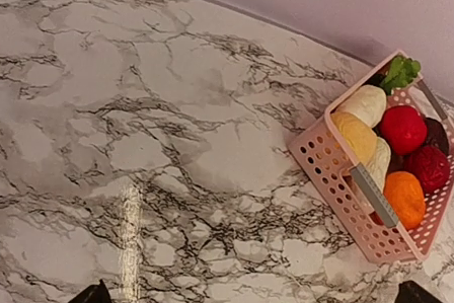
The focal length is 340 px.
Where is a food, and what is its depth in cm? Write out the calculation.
Location: (356, 132)
Opposite edges: (342, 112), (372, 154)
Size in the image = sqrt((372 - 342)^2 + (154 - 112)^2) = 52 px
True size ≈ 6.0 cm
Depth = focal length * true size / size in the image = 340 * 6.0 / 52 = 39.2 cm
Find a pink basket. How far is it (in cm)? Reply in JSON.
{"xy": [319, 148], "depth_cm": 37.0}
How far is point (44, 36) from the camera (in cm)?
30.9
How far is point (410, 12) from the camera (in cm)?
52.5
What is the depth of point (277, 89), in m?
0.447
